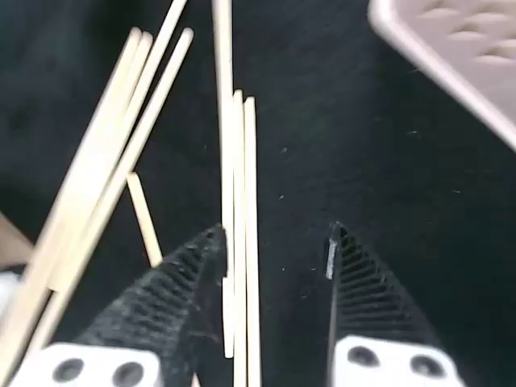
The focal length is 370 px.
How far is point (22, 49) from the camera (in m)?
0.188
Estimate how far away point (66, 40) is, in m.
0.188
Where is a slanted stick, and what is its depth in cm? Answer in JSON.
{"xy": [58, 302], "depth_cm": 17.6}
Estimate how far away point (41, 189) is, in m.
0.182
